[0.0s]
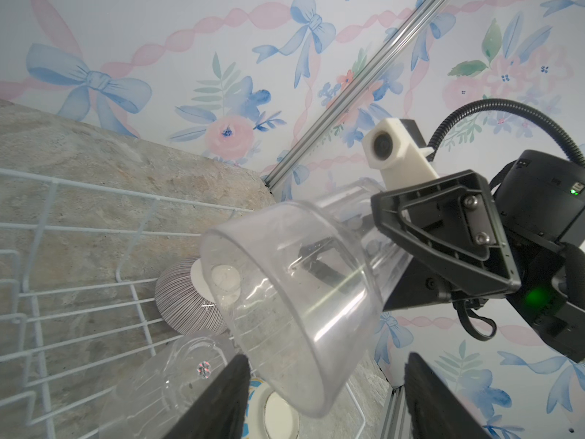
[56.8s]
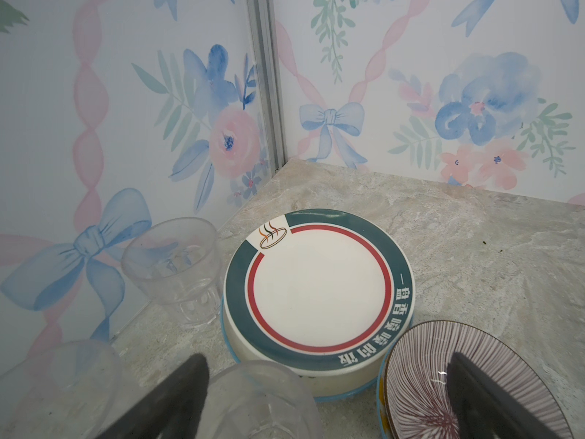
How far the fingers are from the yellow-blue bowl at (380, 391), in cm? 11.1
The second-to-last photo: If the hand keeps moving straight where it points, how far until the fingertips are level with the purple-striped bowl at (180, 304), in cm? 16.3
